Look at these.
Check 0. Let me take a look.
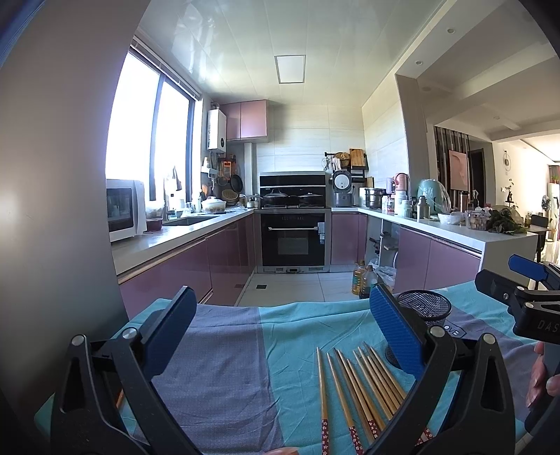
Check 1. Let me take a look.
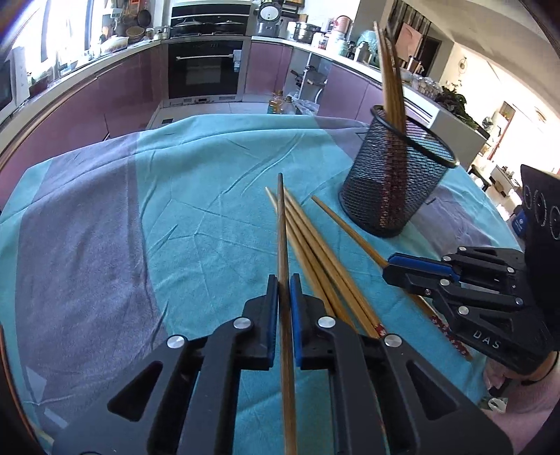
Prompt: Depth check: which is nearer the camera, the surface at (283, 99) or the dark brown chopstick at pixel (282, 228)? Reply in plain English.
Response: When the surface at (283, 99) and the dark brown chopstick at pixel (282, 228) are compared by distance to the camera, the closer is the dark brown chopstick at pixel (282, 228).

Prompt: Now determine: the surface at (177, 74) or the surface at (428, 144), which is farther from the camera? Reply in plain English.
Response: Measured from the camera, the farther of the surface at (177, 74) and the surface at (428, 144) is the surface at (177, 74).

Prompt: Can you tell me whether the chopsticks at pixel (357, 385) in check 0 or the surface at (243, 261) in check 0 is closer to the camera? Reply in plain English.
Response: Between the chopsticks at pixel (357, 385) in check 0 and the surface at (243, 261) in check 0, the one closer to the camera is the chopsticks at pixel (357, 385) in check 0.

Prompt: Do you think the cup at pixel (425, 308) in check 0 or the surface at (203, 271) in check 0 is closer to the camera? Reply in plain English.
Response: Depth-wise, of the cup at pixel (425, 308) in check 0 and the surface at (203, 271) in check 0, the nearer is the cup at pixel (425, 308) in check 0.

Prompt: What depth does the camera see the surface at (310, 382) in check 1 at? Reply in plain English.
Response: Relative to the camera, the surface at (310, 382) in check 1 sits at a depth of 0.3 ft.

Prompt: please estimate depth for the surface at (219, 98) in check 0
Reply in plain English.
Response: The camera sees the surface at (219, 98) in check 0 at a depth of 7.5 ft.

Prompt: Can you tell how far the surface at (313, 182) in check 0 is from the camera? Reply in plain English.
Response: The estimated depth of the surface at (313, 182) in check 0 from the camera is 8.8 ft.

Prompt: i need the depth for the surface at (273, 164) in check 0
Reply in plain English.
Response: The estimated depth of the surface at (273, 164) in check 0 from the camera is 9.2 ft.

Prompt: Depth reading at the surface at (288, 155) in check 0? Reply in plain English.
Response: By my estimate, the surface at (288, 155) in check 0 is 9.1 ft from the camera.

